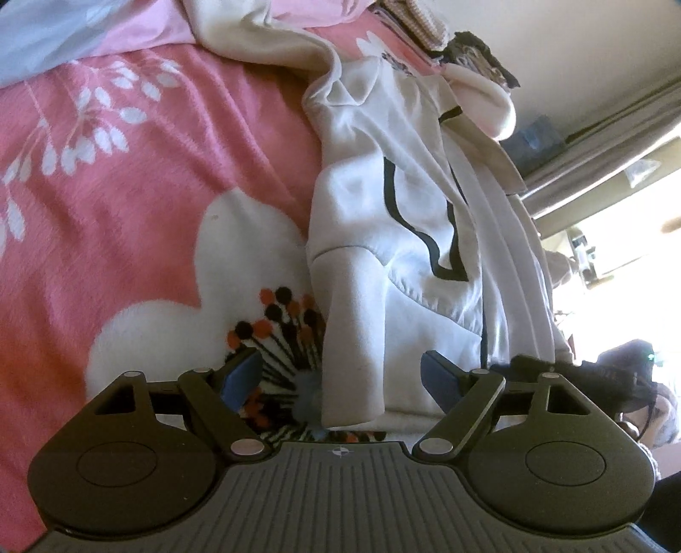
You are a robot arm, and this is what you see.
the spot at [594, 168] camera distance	134.4 cm
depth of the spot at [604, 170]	130.1 cm
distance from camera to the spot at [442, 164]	40.1 cm
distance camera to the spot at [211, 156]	17.4 cm
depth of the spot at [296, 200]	21.2 cm
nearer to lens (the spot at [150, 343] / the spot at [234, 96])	the spot at [150, 343]
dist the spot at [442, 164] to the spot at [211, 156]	32.6 cm
